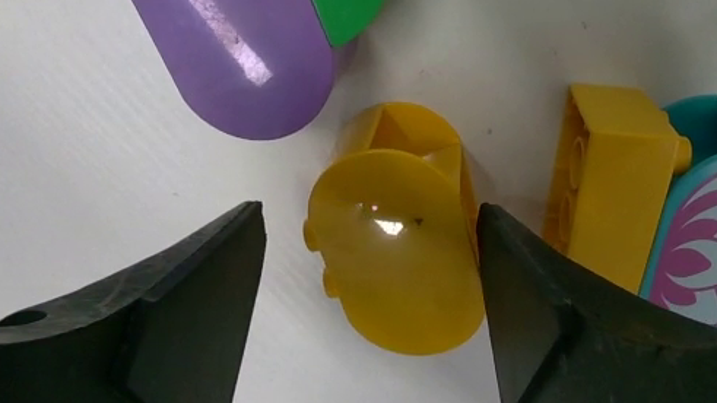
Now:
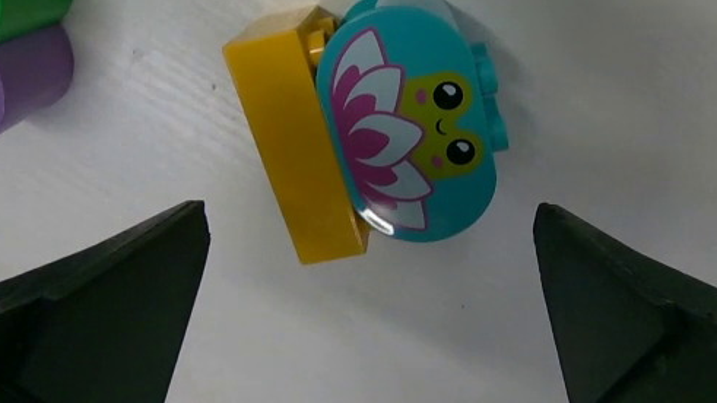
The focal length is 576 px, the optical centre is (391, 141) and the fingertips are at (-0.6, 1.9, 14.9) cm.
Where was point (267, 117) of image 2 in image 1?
[602, 208]
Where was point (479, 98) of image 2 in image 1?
out of view
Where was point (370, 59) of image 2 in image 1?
out of view
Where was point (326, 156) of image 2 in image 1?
[638, 260]
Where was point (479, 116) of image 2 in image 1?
out of view
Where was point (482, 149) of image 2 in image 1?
out of view
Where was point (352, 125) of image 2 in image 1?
[682, 242]
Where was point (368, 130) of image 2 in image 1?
[695, 252]
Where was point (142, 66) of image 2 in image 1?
[423, 87]
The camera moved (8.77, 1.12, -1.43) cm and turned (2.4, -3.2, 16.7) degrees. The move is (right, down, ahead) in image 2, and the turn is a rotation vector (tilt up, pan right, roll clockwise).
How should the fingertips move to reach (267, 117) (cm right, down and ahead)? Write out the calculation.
Match in image 1: (602, 208)
Lens distortion: small
Without the rotation = (602, 208) rotated by (-2.4, 3.2, -16.7) degrees = (654, 164)
Parallax in x = 654 - 267 = 387 px
Pixels from centre = 654 - 391 = 263 px
Depth = (focal length * move right - pixels from centre * move ahead) / parallax = (576 * 8.77 - 263 * (-1.43)) / 387 = (5051.52 - (-376.09)) / 387 = 5427.61 / 387 = 14.0 cm
Right of the camera = (x - centre x) * depth / focal length = (267 - 391) * 14.0 / 576 = -3.0 cm
Down from the camera = (y - centre y) * depth / focal length = (117 - 141) * 14.0 / 576 = -0.6 cm
From the fingertips = (right, down, depth) - fingertips = (-3.0, -0.6, 14.0) - (-0.6, 1.9, 14.9) = (-2.4, -2.5, -0.9) cm
If I closed now, would that point be between the fingertips? no
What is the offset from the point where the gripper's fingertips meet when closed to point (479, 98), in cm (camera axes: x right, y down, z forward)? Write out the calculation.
Match in image 1: out of view, so can't triangulate
Depth by eye: about 13.6 cm
Right of the camera = (x - centre x) * depth / focal length = (479 - 391) * 13.6 / 576 = 2.1 cm
Down from the camera = (y - centre y) * depth / focal length = (98 - 141) * 13.6 / 576 = -1.0 cm
From the fingertips = (right, down, depth) - fingertips = (2.1, -1.0, 13.6) - (-0.6, 1.9, 14.9) = (2.7, -2.9, -1.3) cm
If I closed now, would that point be between the fingertips? no
